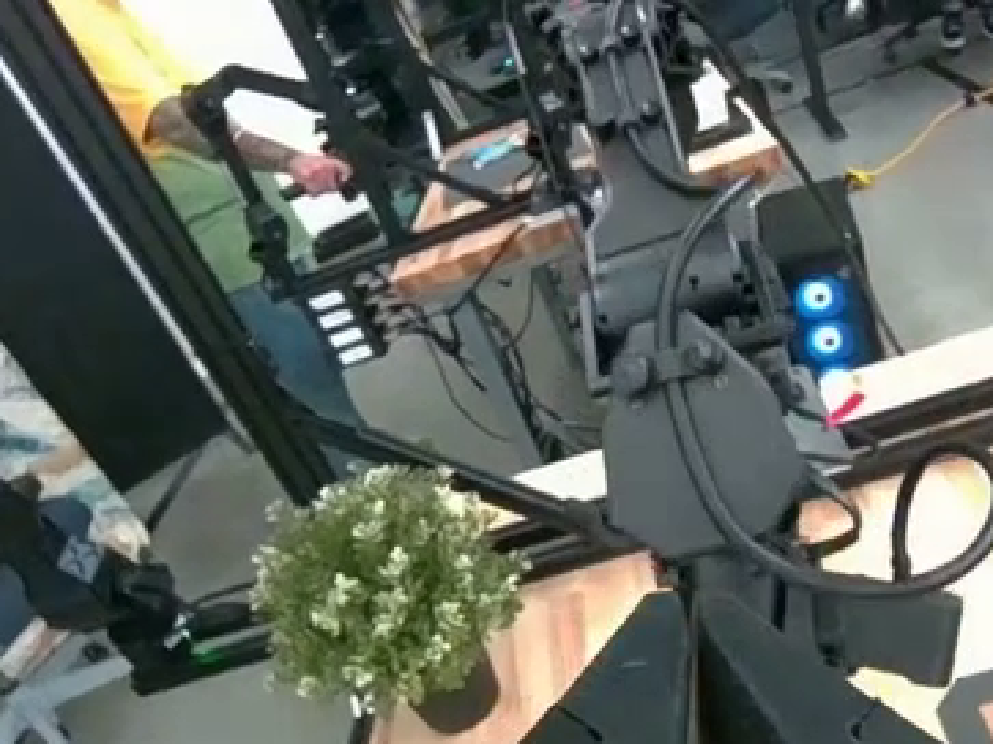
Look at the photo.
- Determine the physical width of the potted plant.
- Roughly 0.178 metres
